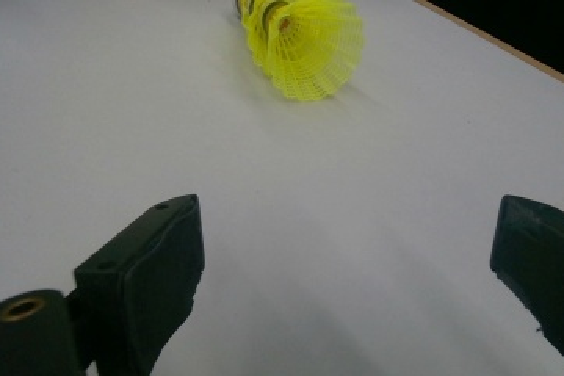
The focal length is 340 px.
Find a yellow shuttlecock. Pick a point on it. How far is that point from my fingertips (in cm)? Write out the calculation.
Where the fingertips would meet: at (344, 207), depth ≈ 11.2 cm
Yellow shuttlecock: at (304, 36), depth ≈ 23.5 cm
Forward = object depth - fingertip depth = 23.5 - 11.2 = 12.3 cm
Right of the fingertips ≈ -1.8 cm
Down from the fingertips ≈ -11.1 cm
Distance = √(forward² + right² + down²) = √(12.3² + (-1.8)² + (-11.1)²) = 16.7 cm
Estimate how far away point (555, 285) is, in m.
0.073
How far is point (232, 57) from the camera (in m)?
0.244
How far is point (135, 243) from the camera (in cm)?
6.7
